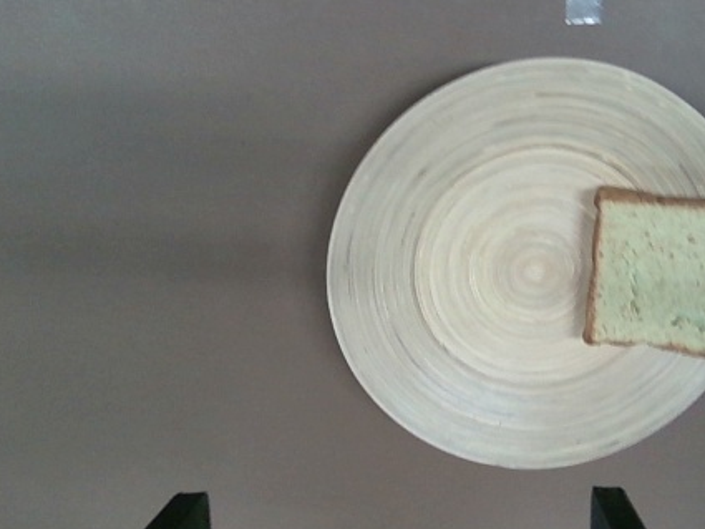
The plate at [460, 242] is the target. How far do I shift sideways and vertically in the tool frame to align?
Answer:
0.021 meters to the right, then 0.047 meters up.
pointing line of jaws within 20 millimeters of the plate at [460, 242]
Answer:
No.
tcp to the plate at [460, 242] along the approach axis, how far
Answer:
About 0.306 meters.
